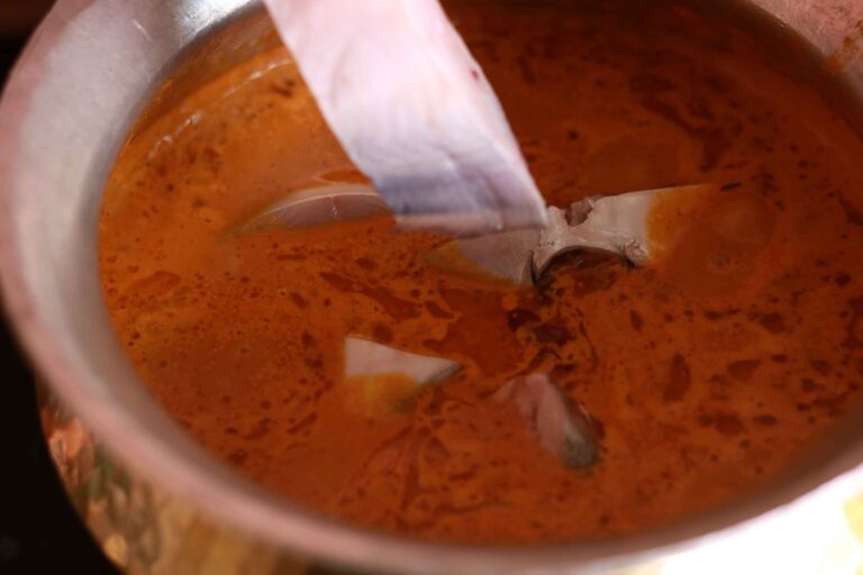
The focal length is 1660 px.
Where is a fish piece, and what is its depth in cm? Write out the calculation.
Pixel: (574, 234)
Edge pixels: (428, 261), (716, 189)
Apparent size = √((716 − 428)² + (261 − 189)²) = 297 px
Real size ≈ 9.0 cm
Distance = focal length × real size / apparent size = 1660 × 9.0 / 297 = 50.3 cm
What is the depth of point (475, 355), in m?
0.480
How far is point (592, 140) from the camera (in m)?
0.551
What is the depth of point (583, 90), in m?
0.566
